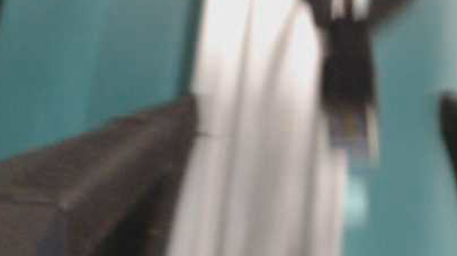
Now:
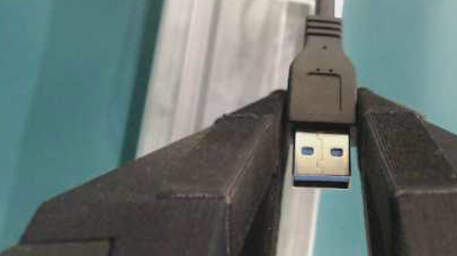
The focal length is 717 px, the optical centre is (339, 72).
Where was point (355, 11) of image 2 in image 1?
out of view
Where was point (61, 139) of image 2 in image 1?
out of view
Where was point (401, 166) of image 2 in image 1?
on the gripper
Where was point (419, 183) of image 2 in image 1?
on the gripper
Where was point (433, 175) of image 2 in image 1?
on the gripper
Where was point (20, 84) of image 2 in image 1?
out of view
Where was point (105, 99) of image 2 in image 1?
out of view
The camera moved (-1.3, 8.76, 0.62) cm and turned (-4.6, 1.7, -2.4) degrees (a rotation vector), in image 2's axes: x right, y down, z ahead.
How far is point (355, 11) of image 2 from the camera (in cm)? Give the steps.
In image 1: out of view, so can't triangulate
Depth ≈ 27.3 cm
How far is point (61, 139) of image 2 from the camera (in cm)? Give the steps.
In image 1: out of view, so can't triangulate
Depth ≈ 24.7 cm
